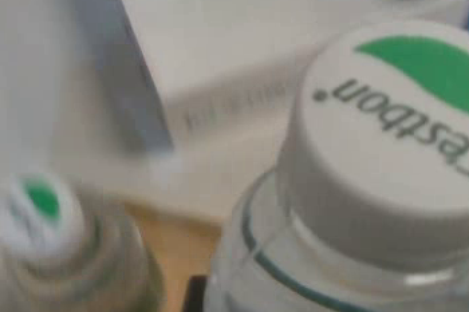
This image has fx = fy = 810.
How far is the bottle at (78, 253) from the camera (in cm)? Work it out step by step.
Actual span ≈ 5.6 cm
Endpoints: (15, 287), (133, 224)
Apparent span = sqrt((133 - 15)^2 + (287 - 224)^2) = 134 px
Depth = focal length * actual span / apparent span = 810 * 5.6 / 134 = 33.9 cm
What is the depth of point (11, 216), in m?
0.292
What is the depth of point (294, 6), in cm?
52.4
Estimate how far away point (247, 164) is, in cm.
49.3
